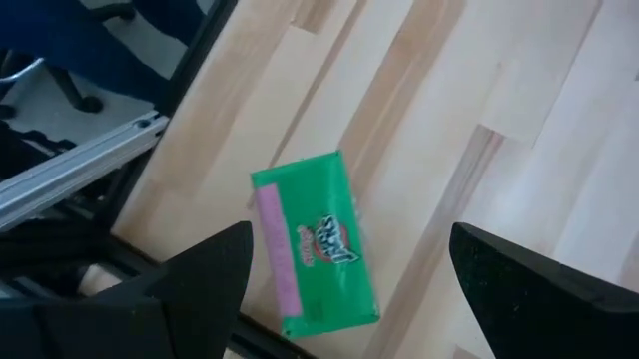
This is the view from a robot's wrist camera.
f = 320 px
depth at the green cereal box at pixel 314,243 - 127 millimeters.
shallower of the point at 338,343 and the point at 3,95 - The point at 338,343.
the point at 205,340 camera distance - 74 millimeters.
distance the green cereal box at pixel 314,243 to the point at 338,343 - 147 millimeters.
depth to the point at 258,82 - 274 millimeters.
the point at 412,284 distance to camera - 237 millimeters.
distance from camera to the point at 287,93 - 269 millimeters.
